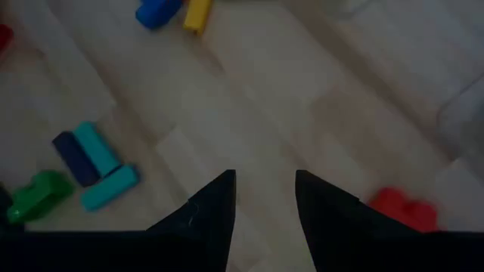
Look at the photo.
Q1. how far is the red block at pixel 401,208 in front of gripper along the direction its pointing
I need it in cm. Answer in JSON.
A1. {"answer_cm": 11.1}

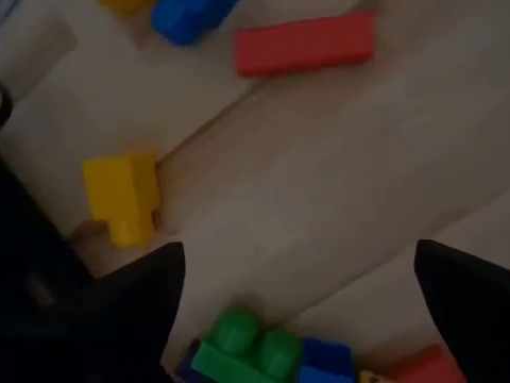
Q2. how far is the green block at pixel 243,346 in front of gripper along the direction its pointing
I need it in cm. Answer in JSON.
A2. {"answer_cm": 7.3}

